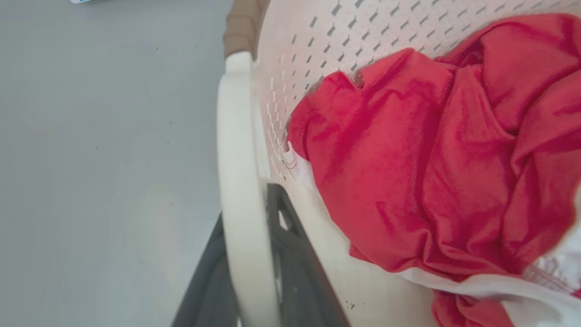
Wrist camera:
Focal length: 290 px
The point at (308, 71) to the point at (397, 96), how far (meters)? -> 0.066
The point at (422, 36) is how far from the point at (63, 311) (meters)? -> 0.303
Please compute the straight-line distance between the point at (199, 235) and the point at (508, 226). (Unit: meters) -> 0.191
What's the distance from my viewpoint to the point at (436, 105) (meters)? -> 0.198
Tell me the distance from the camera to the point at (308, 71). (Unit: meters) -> 0.171
